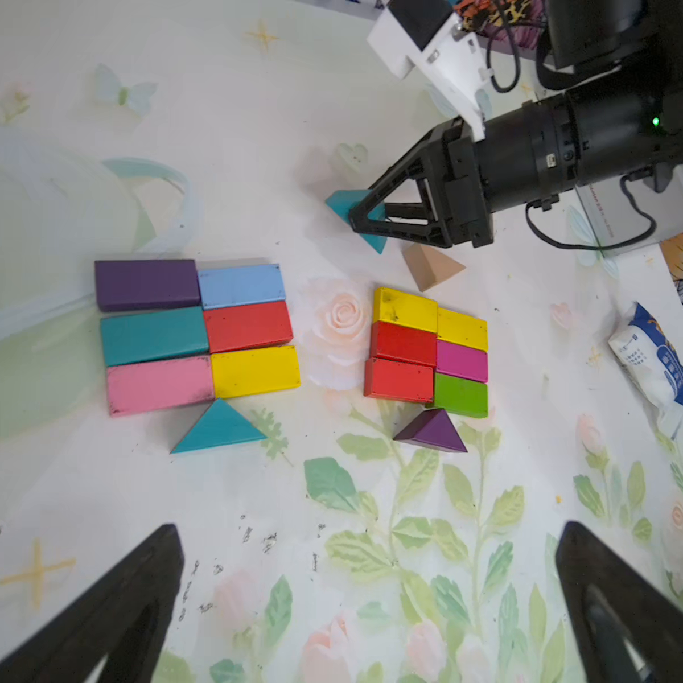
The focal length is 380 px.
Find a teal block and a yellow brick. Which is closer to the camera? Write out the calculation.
Teal block: pixel (142, 337), depth ≈ 24.6 cm
Yellow brick: pixel (259, 371), depth ≈ 27.4 cm
Compare the depths: 24.6 < 27.4
Answer: teal block
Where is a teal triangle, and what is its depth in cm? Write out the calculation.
Position in the image: (221, 428)
Edges: (212, 404), (219, 445)
Size in pixels = √((219 − 212)² + (445 − 404)²) = 42 px
Physical size ≈ 2.5 cm
Distance = focal length × physical size ÷ size in pixels = 380 × 2.5 ÷ 42 = 22.6 cm
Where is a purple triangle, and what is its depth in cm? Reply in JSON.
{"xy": [430, 430], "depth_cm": 30.8}
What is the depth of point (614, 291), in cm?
52.9
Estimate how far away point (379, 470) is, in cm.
31.1
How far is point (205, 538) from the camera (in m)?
0.248
